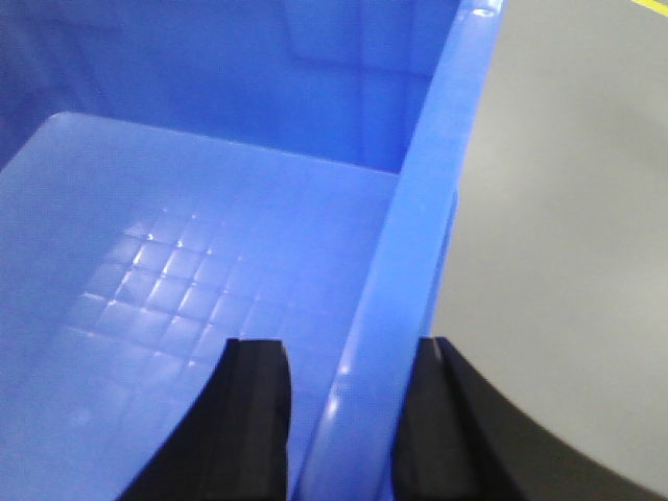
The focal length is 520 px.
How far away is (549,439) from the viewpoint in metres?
0.077

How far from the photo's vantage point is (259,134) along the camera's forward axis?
32.6cm

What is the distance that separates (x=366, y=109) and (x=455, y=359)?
0.206 m

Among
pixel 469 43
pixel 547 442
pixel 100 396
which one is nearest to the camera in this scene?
pixel 547 442

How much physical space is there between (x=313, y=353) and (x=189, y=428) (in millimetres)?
211

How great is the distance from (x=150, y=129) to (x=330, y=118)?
14.1cm

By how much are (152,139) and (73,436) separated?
0.200 meters

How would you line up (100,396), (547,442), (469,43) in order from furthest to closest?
(100,396), (469,43), (547,442)

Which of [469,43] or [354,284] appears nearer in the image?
[469,43]

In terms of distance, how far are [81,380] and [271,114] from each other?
0.595 ft

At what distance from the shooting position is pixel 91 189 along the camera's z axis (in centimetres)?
35.2

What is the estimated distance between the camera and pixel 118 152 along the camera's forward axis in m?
0.369

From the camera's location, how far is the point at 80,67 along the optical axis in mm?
325

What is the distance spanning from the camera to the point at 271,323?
0.260 m

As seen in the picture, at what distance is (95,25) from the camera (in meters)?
0.336

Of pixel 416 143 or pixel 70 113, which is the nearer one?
pixel 416 143

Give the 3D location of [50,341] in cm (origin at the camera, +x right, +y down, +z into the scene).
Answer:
(-16.0, 6.1, 29.2)

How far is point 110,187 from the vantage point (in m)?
0.351

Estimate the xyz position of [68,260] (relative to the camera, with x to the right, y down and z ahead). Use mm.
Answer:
(-163, 16, 317)

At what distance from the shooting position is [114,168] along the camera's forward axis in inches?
14.19

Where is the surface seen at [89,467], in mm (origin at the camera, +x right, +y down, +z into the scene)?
(-123, 117, 260)

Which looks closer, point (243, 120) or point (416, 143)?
point (416, 143)

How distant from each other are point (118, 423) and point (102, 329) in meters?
0.054
